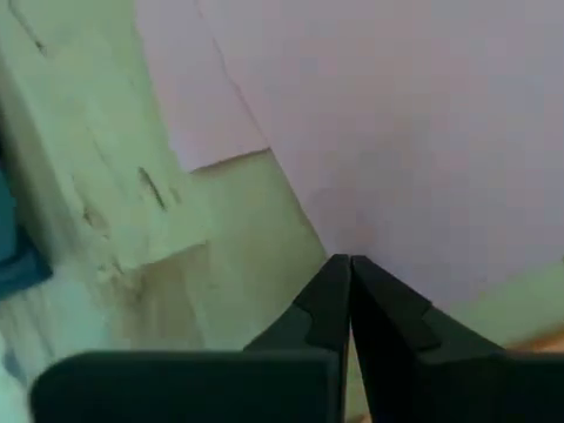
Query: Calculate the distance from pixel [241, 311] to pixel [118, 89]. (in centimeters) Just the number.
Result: 7.8
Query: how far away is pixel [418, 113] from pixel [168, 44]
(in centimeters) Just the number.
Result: 7.8
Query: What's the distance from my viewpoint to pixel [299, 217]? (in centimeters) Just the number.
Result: 11.4
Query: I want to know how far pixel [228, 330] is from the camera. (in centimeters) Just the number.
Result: 11.9
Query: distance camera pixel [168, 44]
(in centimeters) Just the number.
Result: 11.9
